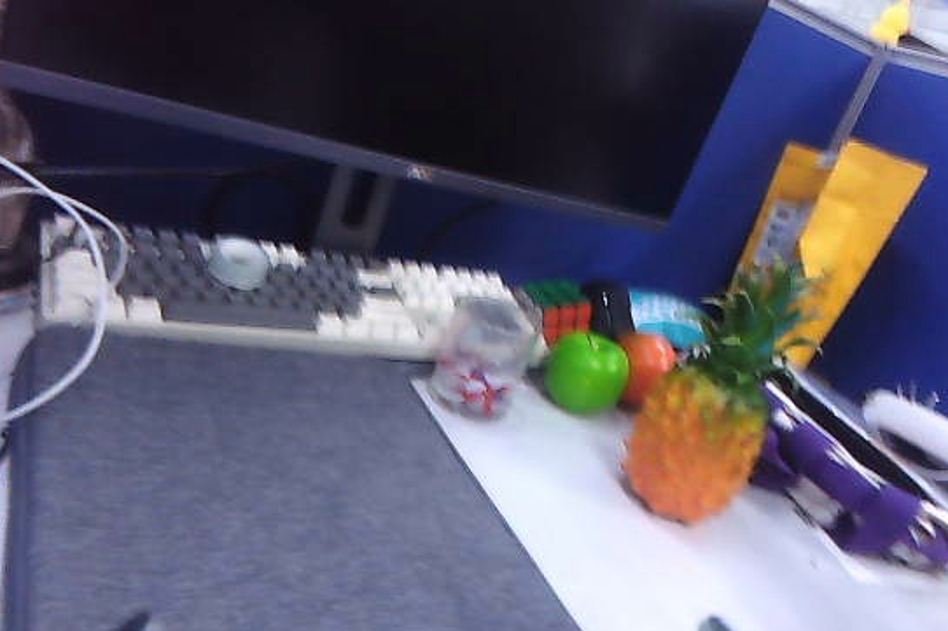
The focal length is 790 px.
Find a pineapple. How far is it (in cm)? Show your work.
Position in the image: (695, 437)
Endpoints: (663, 513), (775, 264)
Apparent span = sqrt((775 - 663)^2 + (513 - 264)^2) = 273 px
Real span: about 21.6 cm
Depth = focal length * real span / apparent span = 790 * 21.6 / 273 = 62.5 cm
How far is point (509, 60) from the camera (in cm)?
66.7
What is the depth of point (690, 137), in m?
0.809
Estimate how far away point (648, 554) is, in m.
0.581
